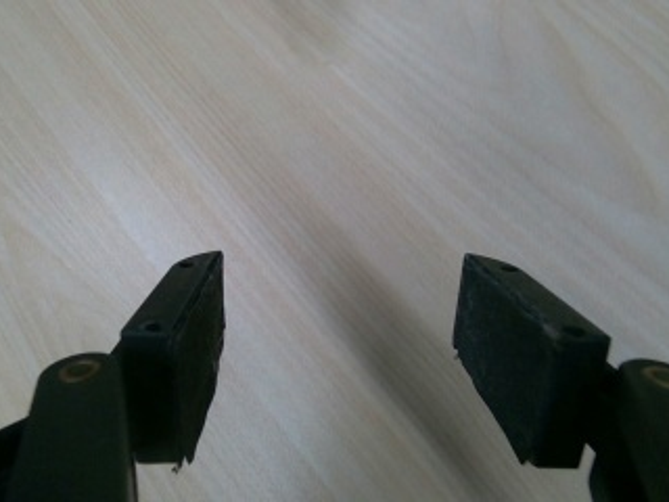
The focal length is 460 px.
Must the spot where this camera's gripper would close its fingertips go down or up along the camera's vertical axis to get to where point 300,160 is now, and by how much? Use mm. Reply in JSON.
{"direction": "up", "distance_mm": 38}

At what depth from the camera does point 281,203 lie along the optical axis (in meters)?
0.15

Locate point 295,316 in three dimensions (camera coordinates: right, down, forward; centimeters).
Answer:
(-1.3, 2.2, 15.2)

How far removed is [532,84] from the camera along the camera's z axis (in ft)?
0.49

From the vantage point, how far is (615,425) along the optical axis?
65 mm

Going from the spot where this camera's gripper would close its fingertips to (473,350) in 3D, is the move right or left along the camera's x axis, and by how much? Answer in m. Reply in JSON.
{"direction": "right", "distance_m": 0.029}

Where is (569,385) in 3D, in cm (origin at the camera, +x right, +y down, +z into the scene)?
(3.5, 2.0, 7.2)

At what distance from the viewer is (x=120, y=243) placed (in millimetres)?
159

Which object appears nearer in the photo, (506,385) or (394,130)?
(506,385)

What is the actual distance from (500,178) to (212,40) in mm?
112

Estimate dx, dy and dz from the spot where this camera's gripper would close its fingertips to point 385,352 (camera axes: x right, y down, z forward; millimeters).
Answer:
(17, 26, 35)

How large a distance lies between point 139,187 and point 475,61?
0.406 ft

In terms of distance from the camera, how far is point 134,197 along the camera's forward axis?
0.16 m

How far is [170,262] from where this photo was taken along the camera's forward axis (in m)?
0.16

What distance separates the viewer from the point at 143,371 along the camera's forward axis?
0.220ft

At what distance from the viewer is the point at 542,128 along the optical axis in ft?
0.49

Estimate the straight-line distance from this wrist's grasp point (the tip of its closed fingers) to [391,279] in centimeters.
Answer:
4.2

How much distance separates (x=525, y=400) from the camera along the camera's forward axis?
0.255 feet

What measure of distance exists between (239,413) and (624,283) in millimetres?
127

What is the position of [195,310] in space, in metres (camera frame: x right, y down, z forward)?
(-0.024, 0.010, 0.078)

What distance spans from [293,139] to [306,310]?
5.9 centimetres

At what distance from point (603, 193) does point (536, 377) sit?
0.10 m

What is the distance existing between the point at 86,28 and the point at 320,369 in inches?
6.11

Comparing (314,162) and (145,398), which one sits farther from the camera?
(314,162)

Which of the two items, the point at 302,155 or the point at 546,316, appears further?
the point at 302,155
